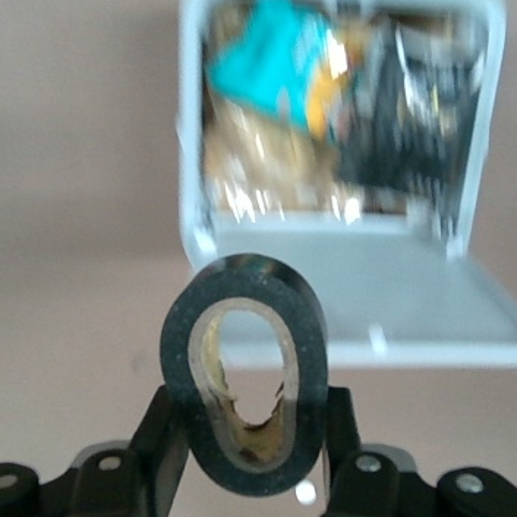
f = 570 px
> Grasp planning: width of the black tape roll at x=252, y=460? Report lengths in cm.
4.0 centimetres
